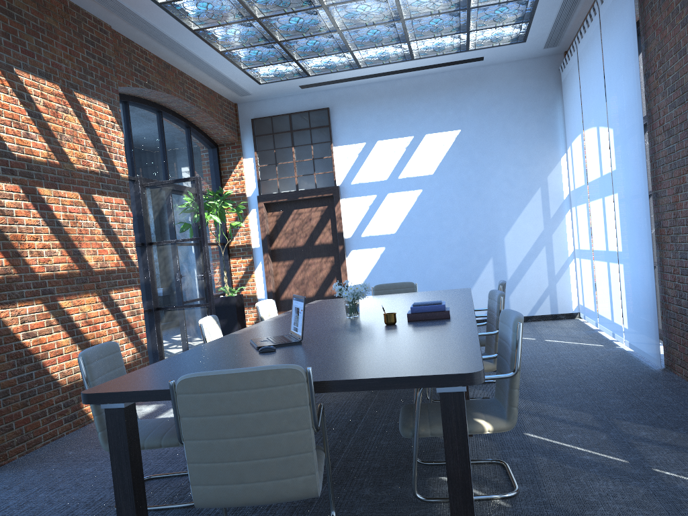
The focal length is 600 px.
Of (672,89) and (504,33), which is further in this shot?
(504,33)

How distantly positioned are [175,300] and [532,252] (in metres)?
5.35

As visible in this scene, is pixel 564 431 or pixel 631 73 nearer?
pixel 564 431

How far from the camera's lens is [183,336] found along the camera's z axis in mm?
7582

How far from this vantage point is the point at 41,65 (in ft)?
17.2

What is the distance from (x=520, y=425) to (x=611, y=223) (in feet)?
11.4

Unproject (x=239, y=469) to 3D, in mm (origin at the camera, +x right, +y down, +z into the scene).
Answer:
(-409, 736, 2329)

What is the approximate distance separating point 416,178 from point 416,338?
647cm

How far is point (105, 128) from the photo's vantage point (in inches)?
241

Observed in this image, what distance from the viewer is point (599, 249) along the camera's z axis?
7.35 m

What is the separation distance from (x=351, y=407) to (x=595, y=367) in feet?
8.03

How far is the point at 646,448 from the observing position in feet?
11.6

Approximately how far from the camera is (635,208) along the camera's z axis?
570 centimetres

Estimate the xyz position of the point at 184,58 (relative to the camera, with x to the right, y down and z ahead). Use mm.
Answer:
(-2019, -2830, 7534)

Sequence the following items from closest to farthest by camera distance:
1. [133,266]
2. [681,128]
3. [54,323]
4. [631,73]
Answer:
[681,128] → [54,323] → [631,73] → [133,266]

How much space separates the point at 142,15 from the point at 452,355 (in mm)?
5333

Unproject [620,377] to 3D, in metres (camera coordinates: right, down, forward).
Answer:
(2.46, 0.85, 5.29)

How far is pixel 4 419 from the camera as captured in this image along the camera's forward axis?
14.7ft

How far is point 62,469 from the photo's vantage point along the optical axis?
13.8ft

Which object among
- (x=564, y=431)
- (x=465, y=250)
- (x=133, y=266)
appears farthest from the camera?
(x=465, y=250)

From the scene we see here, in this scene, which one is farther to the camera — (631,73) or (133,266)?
(133,266)

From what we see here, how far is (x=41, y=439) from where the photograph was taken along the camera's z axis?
4846 millimetres

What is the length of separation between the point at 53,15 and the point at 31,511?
14.3 feet
